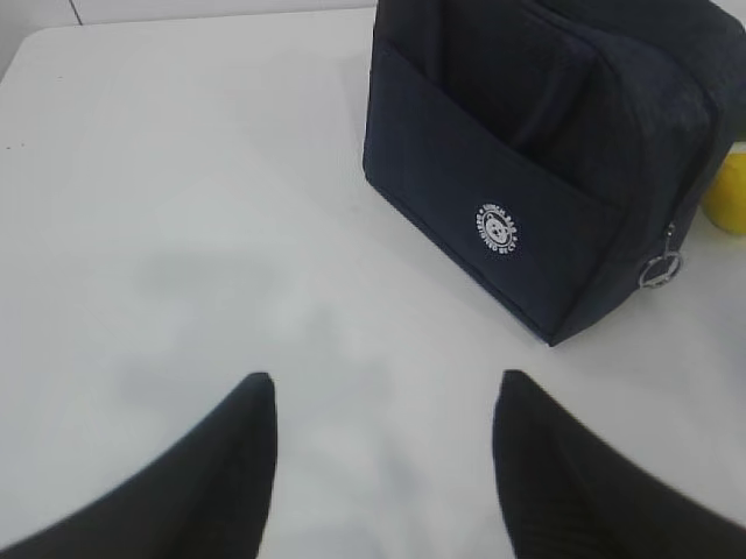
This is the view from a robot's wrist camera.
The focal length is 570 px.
How wide does the hand have to open to take the small round white logo (cm)?
3.4cm
What depth does the camera see the small round white logo at (cm)?
35.9cm
